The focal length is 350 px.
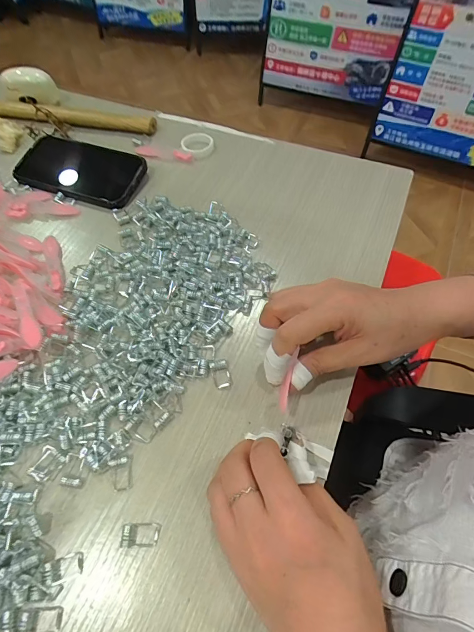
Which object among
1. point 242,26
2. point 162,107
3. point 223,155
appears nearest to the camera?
point 223,155

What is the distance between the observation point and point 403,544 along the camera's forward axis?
0.721ft

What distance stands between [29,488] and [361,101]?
196.9 centimetres

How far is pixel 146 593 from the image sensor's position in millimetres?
221

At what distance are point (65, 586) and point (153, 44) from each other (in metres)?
2.795

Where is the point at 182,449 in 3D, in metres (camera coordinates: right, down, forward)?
(-0.041, 0.099, 0.264)

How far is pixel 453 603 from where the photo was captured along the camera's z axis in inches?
6.52

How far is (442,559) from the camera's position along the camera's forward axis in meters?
0.192

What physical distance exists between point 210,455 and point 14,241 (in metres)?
0.298

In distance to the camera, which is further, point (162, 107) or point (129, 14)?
point (129, 14)

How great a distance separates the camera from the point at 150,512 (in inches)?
9.57

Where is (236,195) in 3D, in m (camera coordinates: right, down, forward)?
(-0.001, -0.137, 0.404)

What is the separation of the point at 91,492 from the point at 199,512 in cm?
7.8

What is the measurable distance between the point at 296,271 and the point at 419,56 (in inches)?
59.36

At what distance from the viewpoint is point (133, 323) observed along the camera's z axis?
1.016 ft

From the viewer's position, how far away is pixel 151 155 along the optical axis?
17.04 inches

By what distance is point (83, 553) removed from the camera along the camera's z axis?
23.3cm

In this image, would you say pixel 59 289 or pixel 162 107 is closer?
pixel 59 289

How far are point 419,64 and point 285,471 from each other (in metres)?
1.712

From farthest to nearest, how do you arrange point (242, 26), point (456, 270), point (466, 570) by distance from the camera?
point (242, 26) > point (456, 270) > point (466, 570)

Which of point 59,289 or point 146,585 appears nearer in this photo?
point 146,585

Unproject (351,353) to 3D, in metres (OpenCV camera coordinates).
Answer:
(0.079, 0.026, 0.243)

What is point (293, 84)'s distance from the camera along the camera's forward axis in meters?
1.703
